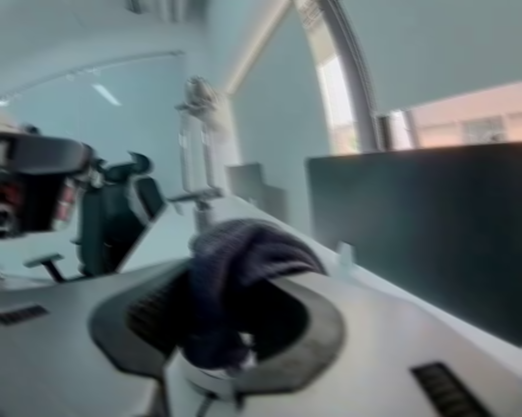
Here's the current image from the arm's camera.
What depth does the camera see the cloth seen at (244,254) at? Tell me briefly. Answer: 9.3 cm.
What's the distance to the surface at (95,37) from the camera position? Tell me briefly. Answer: Looks like 87.5 cm.
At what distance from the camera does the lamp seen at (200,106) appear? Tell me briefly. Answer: Depth: 23.4 cm.
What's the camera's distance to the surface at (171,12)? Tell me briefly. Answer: The surface at (171,12) sits about 107.0 cm away.
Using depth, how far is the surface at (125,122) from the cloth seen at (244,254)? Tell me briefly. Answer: Straight line: 203.4 cm.
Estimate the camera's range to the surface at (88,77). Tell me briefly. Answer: About 101.9 cm.
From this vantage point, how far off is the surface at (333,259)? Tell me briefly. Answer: Close to 47.5 cm.
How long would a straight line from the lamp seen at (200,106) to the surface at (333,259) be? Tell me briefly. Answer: Looks like 47.3 cm.
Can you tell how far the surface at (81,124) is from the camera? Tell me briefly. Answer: It's roughly 113.7 cm from the lens.
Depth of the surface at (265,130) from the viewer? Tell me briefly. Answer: Maybe 110.8 cm.
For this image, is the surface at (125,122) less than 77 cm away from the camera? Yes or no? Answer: no
